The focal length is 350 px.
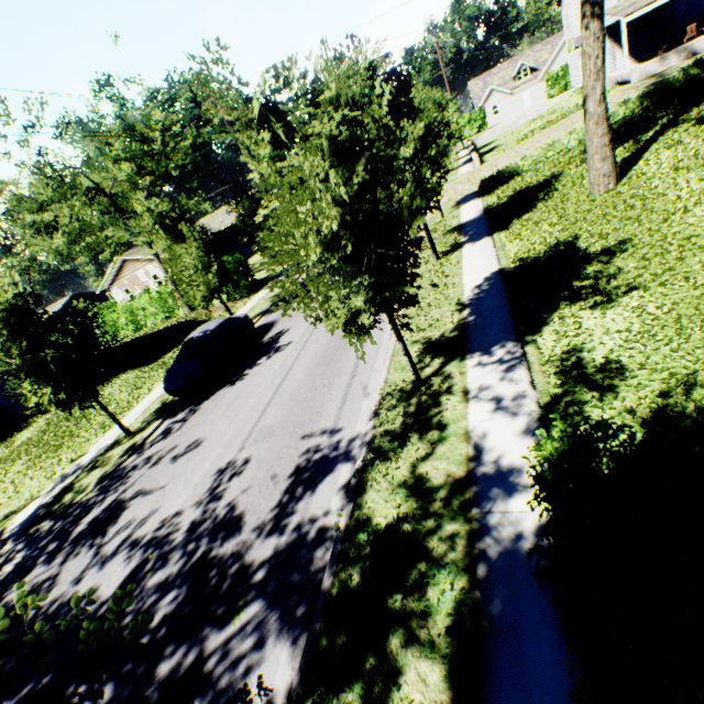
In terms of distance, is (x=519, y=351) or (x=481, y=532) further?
(x=519, y=351)

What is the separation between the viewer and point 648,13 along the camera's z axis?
26875 millimetres

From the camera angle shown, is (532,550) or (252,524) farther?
(252,524)

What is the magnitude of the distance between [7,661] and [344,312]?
346 inches

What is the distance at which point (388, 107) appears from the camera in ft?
37.3

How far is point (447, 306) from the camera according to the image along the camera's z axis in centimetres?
1036

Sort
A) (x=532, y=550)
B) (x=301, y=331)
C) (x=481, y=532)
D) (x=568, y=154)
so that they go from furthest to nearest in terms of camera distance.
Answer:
(x=568, y=154) → (x=301, y=331) → (x=481, y=532) → (x=532, y=550)

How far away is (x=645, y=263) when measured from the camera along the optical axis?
7633 mm

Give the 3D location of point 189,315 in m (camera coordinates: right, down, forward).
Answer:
(-12.43, -2.82, 26.97)

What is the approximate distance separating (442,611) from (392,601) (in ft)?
2.01

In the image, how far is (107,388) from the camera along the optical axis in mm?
19094

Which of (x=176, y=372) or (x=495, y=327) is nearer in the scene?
(x=495, y=327)

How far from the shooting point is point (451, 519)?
489 cm

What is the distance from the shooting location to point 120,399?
17.5 metres

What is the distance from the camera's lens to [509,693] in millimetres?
3266

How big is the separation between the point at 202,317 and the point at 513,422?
78.4ft

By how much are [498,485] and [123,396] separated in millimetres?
18689

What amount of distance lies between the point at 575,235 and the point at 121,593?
40.6ft

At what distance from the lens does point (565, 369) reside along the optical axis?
635cm

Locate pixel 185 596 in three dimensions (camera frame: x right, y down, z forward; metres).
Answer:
(-2.79, 4.10, 5.90)

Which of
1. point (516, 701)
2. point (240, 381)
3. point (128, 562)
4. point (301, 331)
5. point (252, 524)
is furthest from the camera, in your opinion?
point (301, 331)

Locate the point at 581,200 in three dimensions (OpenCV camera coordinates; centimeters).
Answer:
(782, -516, 1200)

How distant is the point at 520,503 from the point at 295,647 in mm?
3465
